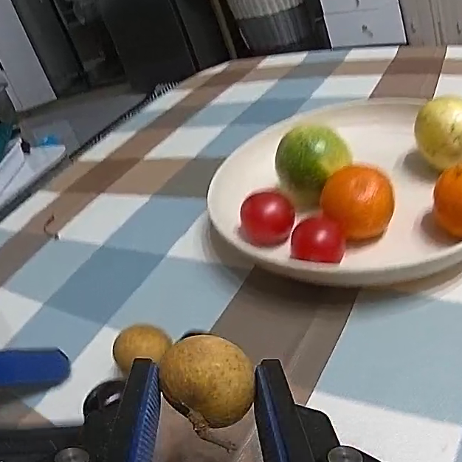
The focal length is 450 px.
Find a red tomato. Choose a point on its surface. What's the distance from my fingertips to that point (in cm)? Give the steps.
Where the fingertips would meet: pixel (208, 389), depth ≈ 12.9 cm
Red tomato: pixel (316, 240), depth ≈ 21.3 cm
Ahead = object depth - fingertip depth = 21.3 - 12.9 = 8.4 cm
Right of the fingertips ≈ 5.2 cm
Down from the fingertips ≈ -4.8 cm
Straight-line distance = sqrt(ahead^2 + right^2 + down^2) = sqrt(8.4^2 + 5.2^2 + (-4.8)^2) = 11.0 cm
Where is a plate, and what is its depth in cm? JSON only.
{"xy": [378, 127], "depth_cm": 32.1}
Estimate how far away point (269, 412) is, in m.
0.098
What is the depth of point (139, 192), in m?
0.383
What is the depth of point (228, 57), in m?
2.317
